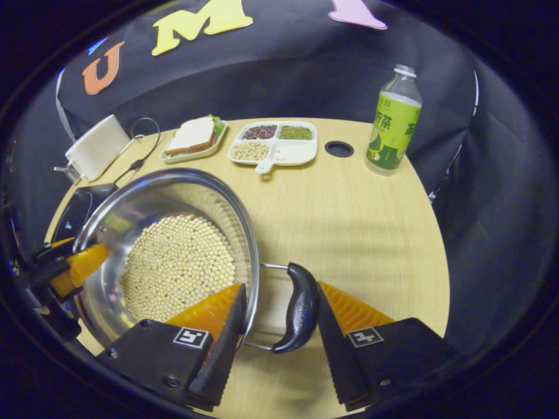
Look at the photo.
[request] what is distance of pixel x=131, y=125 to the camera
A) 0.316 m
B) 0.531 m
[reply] B)
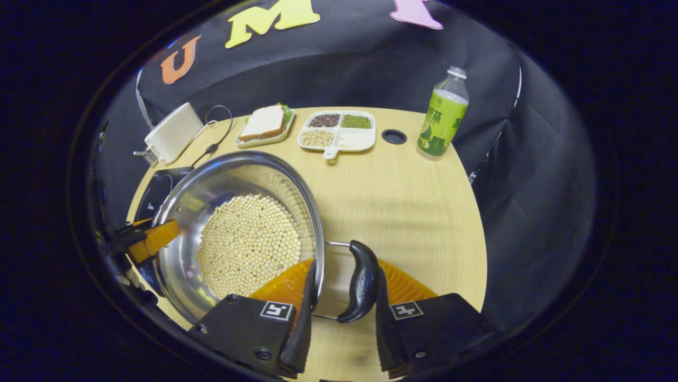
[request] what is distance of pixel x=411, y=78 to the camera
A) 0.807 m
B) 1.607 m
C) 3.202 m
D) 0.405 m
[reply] D)
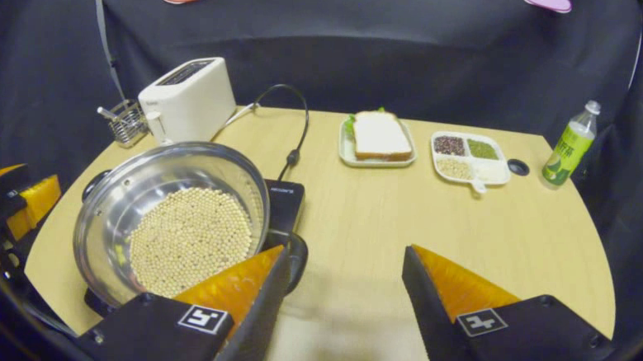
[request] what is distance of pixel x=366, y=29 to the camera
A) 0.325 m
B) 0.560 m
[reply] B)
